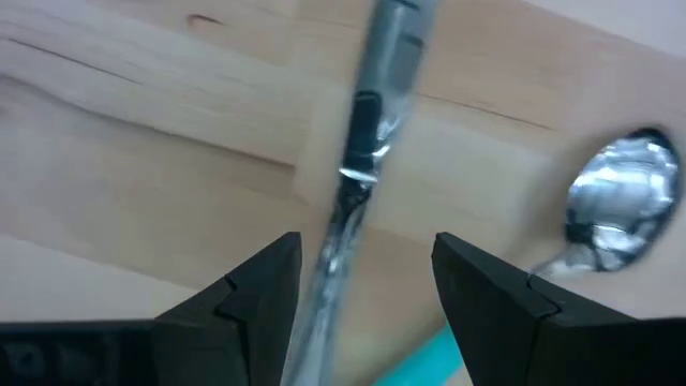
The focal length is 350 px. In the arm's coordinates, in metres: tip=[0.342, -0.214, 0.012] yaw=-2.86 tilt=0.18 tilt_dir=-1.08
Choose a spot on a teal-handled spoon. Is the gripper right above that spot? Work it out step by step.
Teal-handled spoon: at (620, 198)
Spot straight below the gripper: (372, 231)
Error right in the image: about 0.088 m
Error up in the image: about 0.014 m
Image right, in the arm's axes = (cos(yaw), sin(yaw)) = (cos(-2.86), sin(-2.86)) = (-0.961, -0.278)
Image up, in the arm's axes = (-sin(yaw), cos(yaw)) = (0.278, -0.961)
Move = error right * image right + error up * image up = 0.088 * (-0.961, -0.278) + 0.014 * (0.278, -0.961) = (-0.081, -0.038) m
Goal = tip + move = (0.342, -0.214) + (-0.081, -0.038) = (0.261, -0.252) m
Length of the move = sqrt((-0.081)^2 + (-0.038)^2) = 0.089 m
Lined up (within 0.02 m)? 0.089 >= 0.02, so no
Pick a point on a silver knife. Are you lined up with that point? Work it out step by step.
Silver knife: at (364, 171)
Spot straight below the gripper: (372, 231)
Error right in the image: about -0.003 m
Error up in the image: about 0.023 m
Image right, in the arm's axes = (cos(yaw), sin(yaw)) = (cos(-2.86), sin(-2.86)) = (-0.961, -0.278)
Image up, in the arm's axes = (-sin(yaw), cos(yaw)) = (0.278, -0.961)
Move = error right * image right + error up * image up = -0.003 * (-0.961, -0.278) + 0.023 * (0.278, -0.961) = (0.009, -0.021) m
Goal = tip + move = (0.342, -0.214) + (0.009, -0.021) = (0.351, -0.235) m
Length of the move = sqrt(0.009^2 + (-0.021)^2) = 0.023 m
Lined up (within 0.02 m)? 0.023 >= 0.02, so no
